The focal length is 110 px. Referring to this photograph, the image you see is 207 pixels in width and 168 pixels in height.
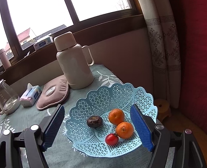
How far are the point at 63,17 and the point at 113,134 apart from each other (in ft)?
2.684

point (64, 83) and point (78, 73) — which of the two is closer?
point (78, 73)

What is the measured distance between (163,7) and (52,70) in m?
0.913

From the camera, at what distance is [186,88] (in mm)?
731

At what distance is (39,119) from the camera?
1.135 ft

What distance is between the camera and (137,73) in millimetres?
877

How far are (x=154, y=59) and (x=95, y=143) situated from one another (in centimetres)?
81.6

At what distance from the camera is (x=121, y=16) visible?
2.414ft

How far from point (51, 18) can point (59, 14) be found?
0.233ft

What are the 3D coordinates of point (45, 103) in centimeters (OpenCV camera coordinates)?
(-24.1, 8.3, 39.7)

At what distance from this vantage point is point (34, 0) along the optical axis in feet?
1.637

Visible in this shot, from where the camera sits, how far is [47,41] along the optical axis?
22.15 inches

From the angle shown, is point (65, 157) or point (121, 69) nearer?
point (65, 157)

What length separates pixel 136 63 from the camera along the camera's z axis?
0.837m

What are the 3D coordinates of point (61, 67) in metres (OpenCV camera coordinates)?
(-0.179, -0.073, 0.430)

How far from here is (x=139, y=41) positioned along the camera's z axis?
30.25 inches

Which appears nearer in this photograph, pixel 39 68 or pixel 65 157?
pixel 65 157
